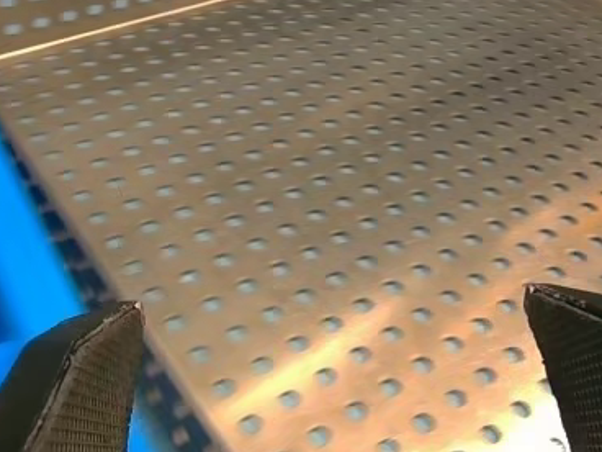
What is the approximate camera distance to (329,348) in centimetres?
21.9

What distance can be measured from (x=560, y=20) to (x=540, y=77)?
7.8cm

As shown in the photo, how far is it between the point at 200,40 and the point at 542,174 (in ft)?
0.625

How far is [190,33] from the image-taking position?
35.7cm

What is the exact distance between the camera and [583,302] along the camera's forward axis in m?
0.092

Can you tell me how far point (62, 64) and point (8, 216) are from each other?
0.175 m

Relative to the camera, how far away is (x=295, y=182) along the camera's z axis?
0.910ft

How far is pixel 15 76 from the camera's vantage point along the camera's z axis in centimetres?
31.0

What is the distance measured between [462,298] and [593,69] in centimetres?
20.9

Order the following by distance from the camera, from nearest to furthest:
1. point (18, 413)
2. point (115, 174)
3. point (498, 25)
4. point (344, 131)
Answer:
point (18, 413), point (115, 174), point (344, 131), point (498, 25)

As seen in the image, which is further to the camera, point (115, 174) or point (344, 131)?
point (344, 131)

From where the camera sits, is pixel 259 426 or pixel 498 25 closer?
pixel 259 426

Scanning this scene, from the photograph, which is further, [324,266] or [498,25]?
[498,25]

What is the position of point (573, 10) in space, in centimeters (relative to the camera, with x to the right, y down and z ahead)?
(17.9, -14.2, 42.9)

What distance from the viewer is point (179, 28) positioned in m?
0.358

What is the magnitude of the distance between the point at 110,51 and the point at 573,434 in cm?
30.3

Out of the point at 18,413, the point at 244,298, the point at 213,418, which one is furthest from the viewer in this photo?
the point at 244,298

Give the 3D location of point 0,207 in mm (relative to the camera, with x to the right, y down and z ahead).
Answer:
(-82, -5, 173)

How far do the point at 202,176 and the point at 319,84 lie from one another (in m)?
0.096

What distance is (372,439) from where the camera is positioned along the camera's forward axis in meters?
0.196

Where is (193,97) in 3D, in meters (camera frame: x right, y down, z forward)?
(-0.052, -0.063, 0.313)

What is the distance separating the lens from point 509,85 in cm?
35.2

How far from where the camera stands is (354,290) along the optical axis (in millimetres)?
239
